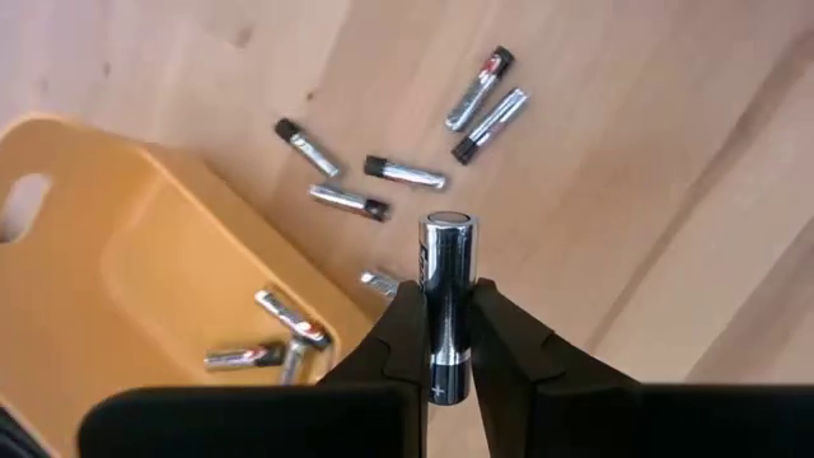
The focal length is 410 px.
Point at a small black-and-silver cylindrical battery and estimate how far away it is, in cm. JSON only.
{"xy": [383, 169], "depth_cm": 20.3}
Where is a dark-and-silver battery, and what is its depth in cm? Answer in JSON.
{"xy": [496, 65], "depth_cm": 18.5}
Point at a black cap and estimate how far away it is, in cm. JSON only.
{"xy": [286, 129], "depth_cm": 21.4}
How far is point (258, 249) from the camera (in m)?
0.19
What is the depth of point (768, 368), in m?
0.18
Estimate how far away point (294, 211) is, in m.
0.23
